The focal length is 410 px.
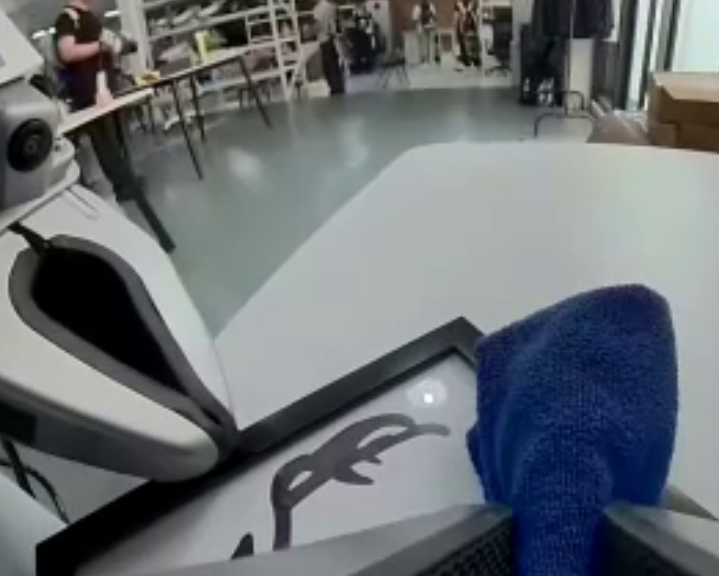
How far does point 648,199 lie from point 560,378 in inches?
10.38

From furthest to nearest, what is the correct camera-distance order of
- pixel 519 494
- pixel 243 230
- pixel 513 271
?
1. pixel 243 230
2. pixel 513 271
3. pixel 519 494

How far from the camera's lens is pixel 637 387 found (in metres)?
0.093

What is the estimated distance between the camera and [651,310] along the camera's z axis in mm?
100

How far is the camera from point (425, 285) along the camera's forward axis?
23.8 centimetres

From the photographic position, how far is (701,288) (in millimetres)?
175

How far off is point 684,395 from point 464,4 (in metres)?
5.342

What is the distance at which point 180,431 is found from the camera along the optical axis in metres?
0.138

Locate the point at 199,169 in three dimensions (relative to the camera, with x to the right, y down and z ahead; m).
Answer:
(-1.360, -0.952, 3.674)

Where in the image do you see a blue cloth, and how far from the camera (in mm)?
(571, 420), 94 mm

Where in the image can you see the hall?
[89, 34]

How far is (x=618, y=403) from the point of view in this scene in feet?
0.302

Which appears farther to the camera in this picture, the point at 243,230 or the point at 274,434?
the point at 243,230

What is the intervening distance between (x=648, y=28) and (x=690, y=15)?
1.797 feet

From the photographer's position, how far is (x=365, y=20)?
4.786 meters

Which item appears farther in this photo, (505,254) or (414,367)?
(505,254)

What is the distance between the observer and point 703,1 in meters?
1.114

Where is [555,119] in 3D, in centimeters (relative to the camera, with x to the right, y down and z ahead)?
(153.1, -146.1, 312.1)

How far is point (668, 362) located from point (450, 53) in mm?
5381
